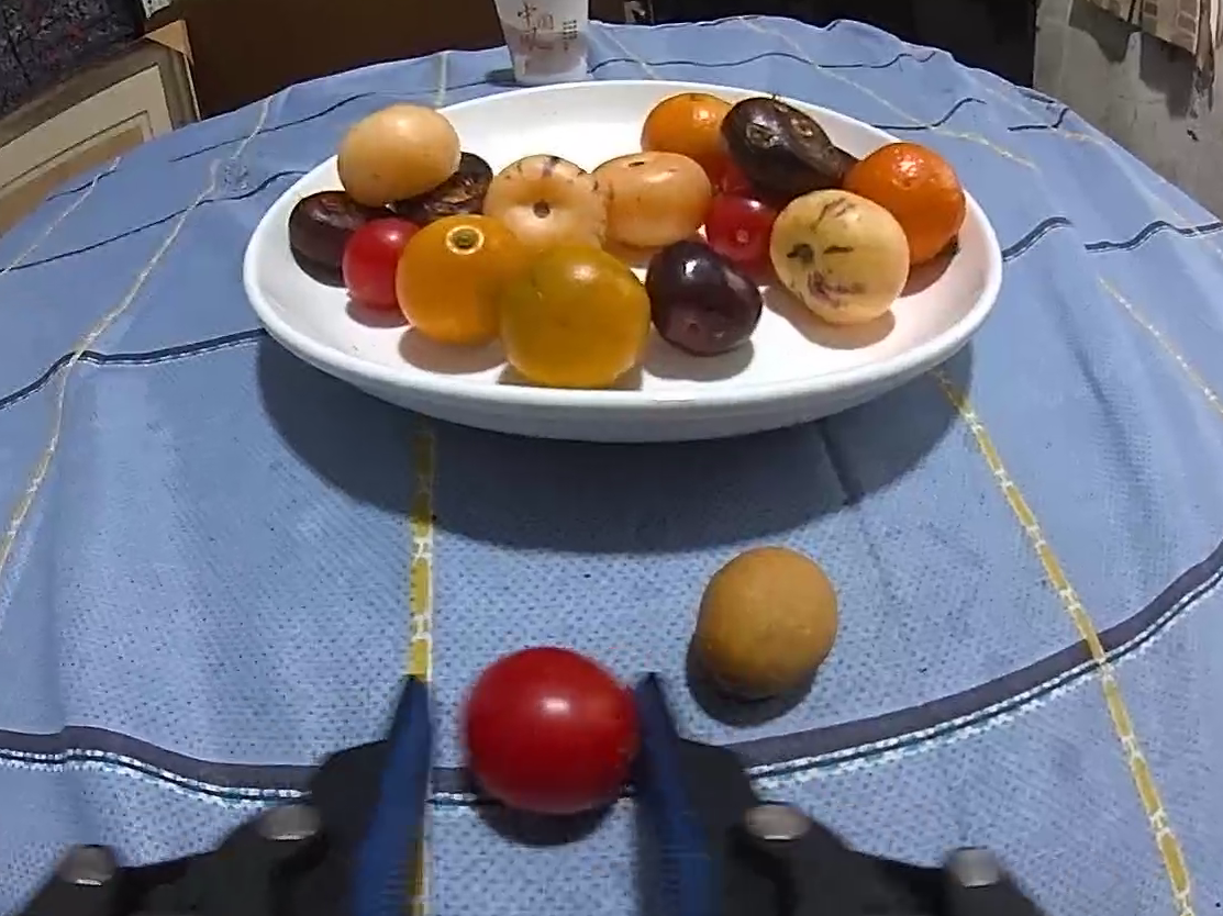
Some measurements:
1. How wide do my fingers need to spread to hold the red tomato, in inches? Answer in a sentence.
Edge to edge, the red tomato spans 1.2 inches.
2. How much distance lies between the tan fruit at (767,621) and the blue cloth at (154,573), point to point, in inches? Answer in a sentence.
The estimated distance from the blue cloth to the tan fruit is 5.9 inches.
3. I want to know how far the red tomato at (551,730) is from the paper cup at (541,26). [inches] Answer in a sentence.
The segment joining the red tomato and the paper cup has a length of 18.1 inches.
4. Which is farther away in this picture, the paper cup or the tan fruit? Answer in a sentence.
Looking at the paper cup and the tan fruit, the one further back is the paper cup.
